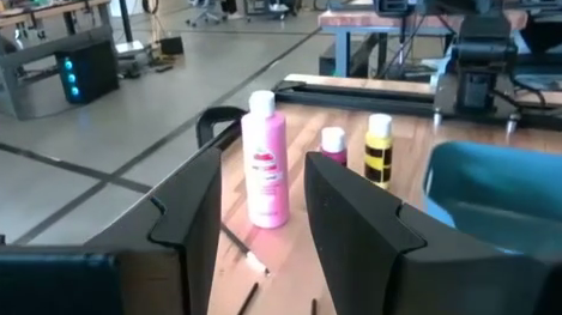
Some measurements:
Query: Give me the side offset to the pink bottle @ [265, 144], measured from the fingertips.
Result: right by 2.8 centimeters
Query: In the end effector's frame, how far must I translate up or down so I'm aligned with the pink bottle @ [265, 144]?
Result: down by 12.7 centimeters
